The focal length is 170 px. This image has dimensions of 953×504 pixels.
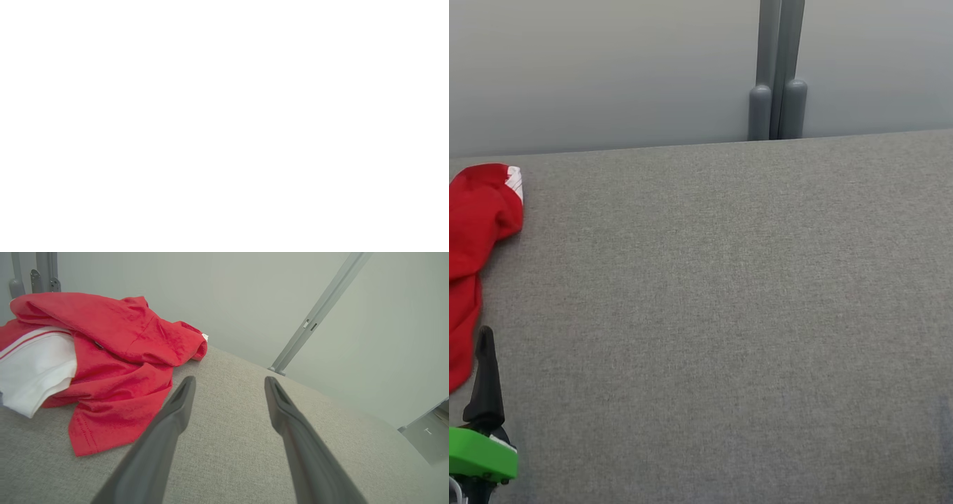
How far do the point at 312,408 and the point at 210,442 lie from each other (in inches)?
11.16

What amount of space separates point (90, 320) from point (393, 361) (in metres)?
1.13

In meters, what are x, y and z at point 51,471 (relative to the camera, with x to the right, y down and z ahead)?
(-0.153, 0.089, 0.141)

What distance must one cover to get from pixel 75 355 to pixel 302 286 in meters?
0.71

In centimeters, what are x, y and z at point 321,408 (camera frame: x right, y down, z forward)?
(24.1, 9.0, 41.9)

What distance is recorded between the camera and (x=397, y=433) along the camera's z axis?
1.750 feet

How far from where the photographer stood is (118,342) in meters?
0.21

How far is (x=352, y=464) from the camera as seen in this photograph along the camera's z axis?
300 mm

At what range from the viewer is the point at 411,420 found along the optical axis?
0.99m

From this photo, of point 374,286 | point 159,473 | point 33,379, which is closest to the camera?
point 159,473

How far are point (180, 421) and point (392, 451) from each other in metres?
0.58

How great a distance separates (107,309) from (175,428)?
234 mm

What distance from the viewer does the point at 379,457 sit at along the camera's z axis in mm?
359

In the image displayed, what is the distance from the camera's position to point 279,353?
0.79m

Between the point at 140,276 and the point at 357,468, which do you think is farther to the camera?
the point at 140,276

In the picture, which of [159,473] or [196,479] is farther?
[196,479]

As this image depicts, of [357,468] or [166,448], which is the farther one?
[357,468]

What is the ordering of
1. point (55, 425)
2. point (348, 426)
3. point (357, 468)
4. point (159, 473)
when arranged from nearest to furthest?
1. point (159, 473)
2. point (55, 425)
3. point (357, 468)
4. point (348, 426)

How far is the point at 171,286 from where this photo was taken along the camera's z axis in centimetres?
64.8

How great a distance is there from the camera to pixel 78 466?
151mm

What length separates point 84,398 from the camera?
16.9 cm

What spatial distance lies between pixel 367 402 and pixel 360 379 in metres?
0.20

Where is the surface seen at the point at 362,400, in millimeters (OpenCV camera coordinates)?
(763, 161, 927)
